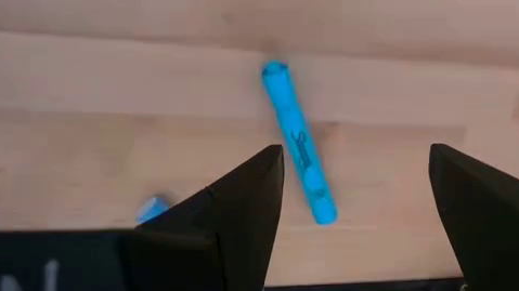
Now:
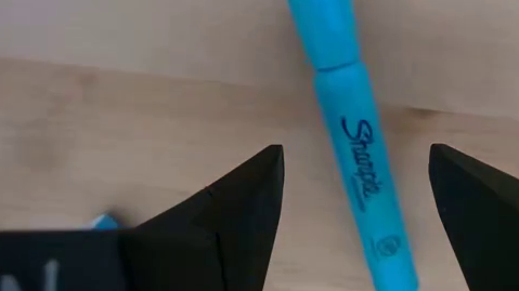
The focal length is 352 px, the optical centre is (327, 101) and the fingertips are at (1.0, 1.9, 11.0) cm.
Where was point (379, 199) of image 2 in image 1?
[312, 170]
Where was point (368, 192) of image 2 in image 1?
[306, 166]
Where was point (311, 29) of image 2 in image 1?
[272, 93]
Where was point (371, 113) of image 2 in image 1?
[305, 128]
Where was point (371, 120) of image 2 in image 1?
[305, 131]
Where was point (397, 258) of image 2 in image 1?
[324, 199]
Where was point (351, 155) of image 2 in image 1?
[296, 148]
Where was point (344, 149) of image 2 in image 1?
[292, 146]
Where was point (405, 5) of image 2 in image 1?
[318, 73]
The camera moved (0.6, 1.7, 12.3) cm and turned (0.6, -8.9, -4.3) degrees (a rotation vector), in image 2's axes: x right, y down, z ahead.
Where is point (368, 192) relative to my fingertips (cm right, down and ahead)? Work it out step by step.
Match in image 1: (306, 166)
Lens distortion: small, but the shift is too small to rely on once the turn is undone
Depth: about 11.8 cm
Right of the camera = (x - centre x) * depth / focal length = (368 - 327) * 11.8 / 352 = 1.4 cm
Down from the camera = (y - centre y) * depth / focal length = (192 - 101) * 11.8 / 352 = 3.1 cm
Offset = (right, down, depth) - fingertips = (1.4, 3.1, 11.8) - (1.0, 1.9, 11.0) = (0.4, 1.2, 0.8) cm
Between the fingers? maybe
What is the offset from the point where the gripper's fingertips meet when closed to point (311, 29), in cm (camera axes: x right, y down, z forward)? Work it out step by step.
Match in image 1: (272, 93)
Lens distortion: small
Corrected for the turn = (272, 93) rotated by (-0.6, 8.9, 4.3) degrees = (328, 95)
Shift in y = 95 - 29 = 66 px
Pixels from centre = 95 - 101 = -6 px
Depth = (focal length * move down - pixels from centre * move ahead) / shift = (352 * 1.7 - (-6) * 12.3) / 66 = (598.4 - (-73.8)) / 66 = 672.2 / 66 = 10.2 cm
Right of the camera = (x - centre x) * depth / focal length = (311 - 327) * 10.2 / 352 = -0.5 cm
Down from the camera = (y - centre y) * depth / focal length = (29 - 101) * 10.2 / 352 = -2.1 cm
Offset = (right, down, depth) - fingertips = (-0.5, -2.1, 10.2) - (1.0, 1.9, 11.0) = (-1.5, -4.0, -0.8) cm
Between the fingers? no
